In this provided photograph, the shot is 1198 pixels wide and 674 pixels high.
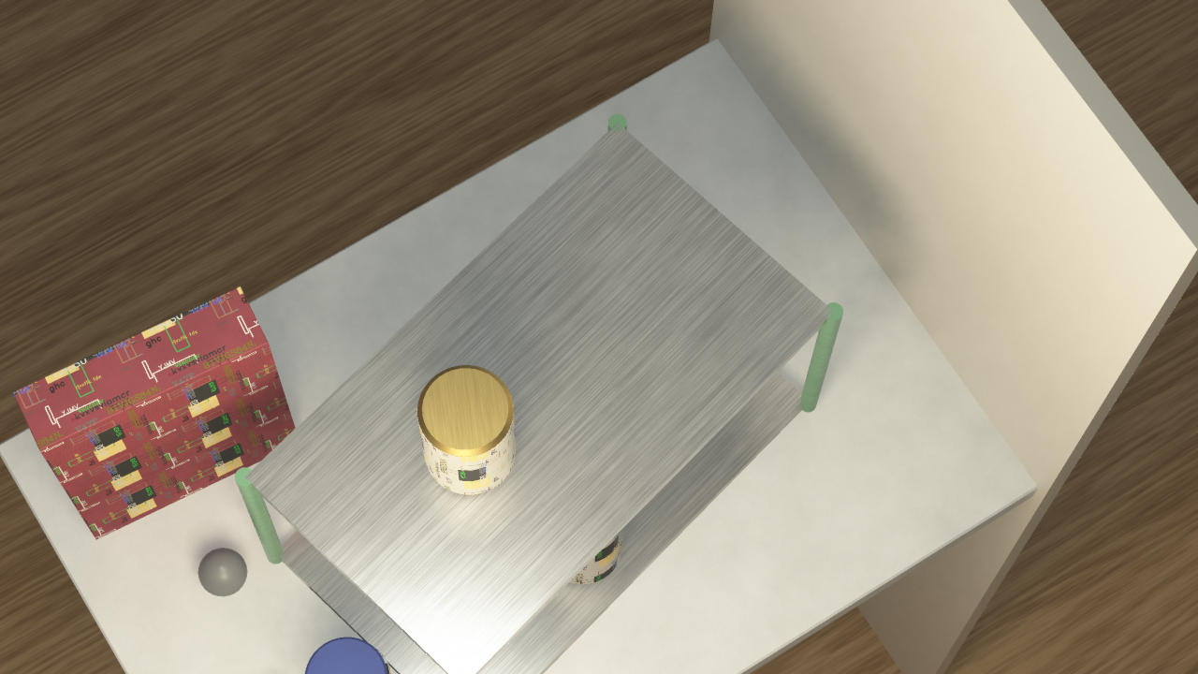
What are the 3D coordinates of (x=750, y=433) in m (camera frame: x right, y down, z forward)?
(0.136, 0.087, 2.308)

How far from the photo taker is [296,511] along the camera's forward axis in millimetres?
2043

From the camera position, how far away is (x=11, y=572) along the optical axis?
315.1cm

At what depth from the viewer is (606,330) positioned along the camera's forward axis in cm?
209.9

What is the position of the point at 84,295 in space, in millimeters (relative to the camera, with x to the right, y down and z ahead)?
(-658, -53, 3277)

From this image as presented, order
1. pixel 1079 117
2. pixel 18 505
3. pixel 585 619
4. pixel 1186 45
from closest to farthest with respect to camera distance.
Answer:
pixel 1079 117
pixel 585 619
pixel 18 505
pixel 1186 45

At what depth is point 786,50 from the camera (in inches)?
90.36

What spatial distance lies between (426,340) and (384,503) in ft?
0.465

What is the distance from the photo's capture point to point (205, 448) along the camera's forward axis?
2209 millimetres

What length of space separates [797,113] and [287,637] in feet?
2.177

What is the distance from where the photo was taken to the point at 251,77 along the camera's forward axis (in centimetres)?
338.7

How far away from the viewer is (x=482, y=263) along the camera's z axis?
6.950 feet

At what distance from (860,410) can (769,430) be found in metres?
0.088

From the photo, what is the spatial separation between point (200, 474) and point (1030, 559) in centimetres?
128.3

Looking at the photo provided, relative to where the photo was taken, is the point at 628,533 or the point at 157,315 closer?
the point at 628,533

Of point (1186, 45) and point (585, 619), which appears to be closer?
point (585, 619)

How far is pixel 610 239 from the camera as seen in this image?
2127 millimetres
